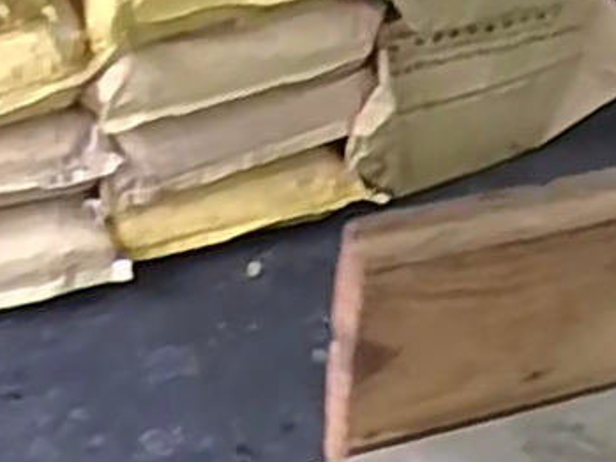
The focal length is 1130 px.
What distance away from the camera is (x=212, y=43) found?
1.366m

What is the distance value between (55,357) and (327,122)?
466mm

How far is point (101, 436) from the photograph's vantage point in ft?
4.364

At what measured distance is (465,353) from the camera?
1.326 ft

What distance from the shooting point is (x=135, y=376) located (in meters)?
1.435

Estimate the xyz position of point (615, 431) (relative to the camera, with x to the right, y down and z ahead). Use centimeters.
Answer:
(11.3, 7.3, 43.0)

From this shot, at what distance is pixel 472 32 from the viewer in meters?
1.524

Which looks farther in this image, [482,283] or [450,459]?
[450,459]

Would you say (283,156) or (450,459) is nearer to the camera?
(450,459)

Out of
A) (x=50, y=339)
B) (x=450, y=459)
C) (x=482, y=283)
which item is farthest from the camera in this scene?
(x=50, y=339)

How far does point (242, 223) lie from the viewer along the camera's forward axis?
1.553 m

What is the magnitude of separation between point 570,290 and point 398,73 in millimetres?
1162

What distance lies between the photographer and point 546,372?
0.433 meters

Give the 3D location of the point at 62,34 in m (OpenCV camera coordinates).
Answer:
(-0.284, -0.227, 1.279)

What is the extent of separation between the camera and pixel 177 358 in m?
1.453

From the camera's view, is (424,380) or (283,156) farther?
(283,156)

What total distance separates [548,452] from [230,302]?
1.130 metres

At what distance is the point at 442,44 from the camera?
153.0cm

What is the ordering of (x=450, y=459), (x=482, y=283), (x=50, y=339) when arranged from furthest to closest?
(x=50, y=339) → (x=450, y=459) → (x=482, y=283)

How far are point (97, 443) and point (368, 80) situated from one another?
57.9 cm

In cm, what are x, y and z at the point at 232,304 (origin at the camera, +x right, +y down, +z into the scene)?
(-10.3, 9.8, 153.0)

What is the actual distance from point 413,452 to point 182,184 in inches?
42.66

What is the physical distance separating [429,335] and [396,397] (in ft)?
0.116
